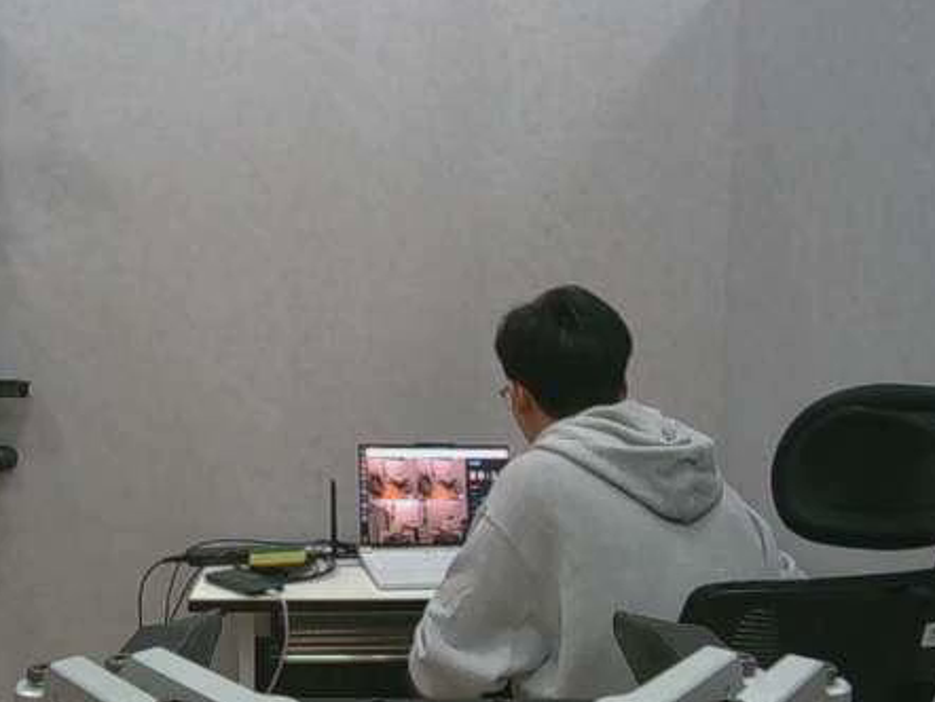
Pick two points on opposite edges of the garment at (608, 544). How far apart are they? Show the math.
Real size ≈ 48.9 cm
Edge pixels: (413, 677), (718, 471)
Size in the image = √((718 − 413)² + (677 − 471)²) = 368 px
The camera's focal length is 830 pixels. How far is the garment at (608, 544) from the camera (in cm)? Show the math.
Depth = focal length × real size / size in the image = 830 × 48.9 / 368 = 110.3 cm
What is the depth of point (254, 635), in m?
1.76
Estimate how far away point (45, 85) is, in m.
1.92
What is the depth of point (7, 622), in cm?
197.7
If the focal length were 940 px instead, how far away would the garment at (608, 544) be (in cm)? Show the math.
Depth = focal length × real size / size in the image = 940 × 48.9 / 368 = 124.9 cm
